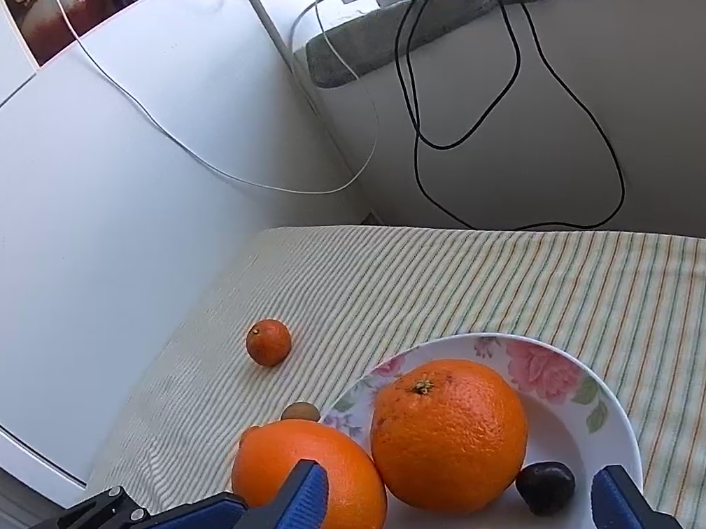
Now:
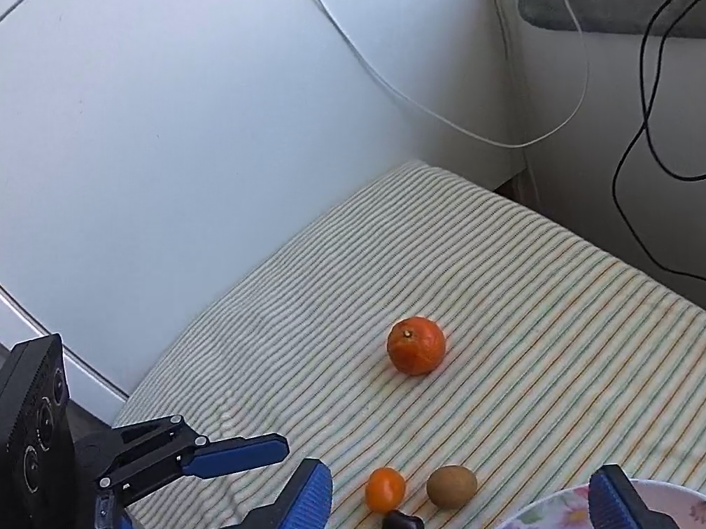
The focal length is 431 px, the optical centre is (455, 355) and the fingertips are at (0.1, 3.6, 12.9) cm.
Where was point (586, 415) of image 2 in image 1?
[396, 335]
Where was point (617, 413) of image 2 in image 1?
[419, 324]
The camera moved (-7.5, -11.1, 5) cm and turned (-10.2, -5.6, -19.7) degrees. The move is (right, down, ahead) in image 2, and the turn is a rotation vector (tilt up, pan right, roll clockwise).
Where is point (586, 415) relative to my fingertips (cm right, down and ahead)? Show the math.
Match in image 1: (396, 335)
Lens distortion: small
With the camera's turn undone = (396, 335) rotated by (10.2, 5.6, 19.7) degrees = (460, 246)
Parallax in y = 246 − 415 = -169 px
Pixels from centre = 246 − 355 = -109 px
Depth = (focal length × move down − pixels from centre × move ahead) / parallax = (431 × (-11.1) − (-109) × 5) / (-169) = (-4784.1 − (-545)) / (-169) = -4239.1 / (-169) = 25.1 cm
Right of the camera ≈ 8.0 cm
Down from the camera ≈ 3.7 cm
From the fingertips = (right, down, depth) − fingertips = (8.0, 3.7, 25.1) − (0.1, 3.6, 12.9) = (7.9, 0.1, 12.2) cm
Between the fingers? no
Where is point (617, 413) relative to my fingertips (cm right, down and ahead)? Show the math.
Match in image 1: (419, 324)
Lens distortion: small
With the camera's turn undone = (419, 324) rotated by (10.2, 5.6, 19.7) degrees = (486, 243)
Parallax in y = 243 − 413 = -170 px
Pixels from centre = 243 − 355 = -112 px
Depth = (focal length × move down − pixels from centre × move ahead) / parallax = (431 × (-11.1) − (-112) × 5) / (-170) = (-4784.1 − (-560)) / (-170) = -4224.1 / (-170) = 24.8 cm
Right of the camera ≈ 9.9 cm
Down from the camera ≈ 3.6 cm
From the fingertips = (right, down, depth) − fingertips = (9.9, 3.6, 24.8) − (0.1, 3.6, 12.9) = (9.8, 0.0, 11.9) cm
Between the fingers? no
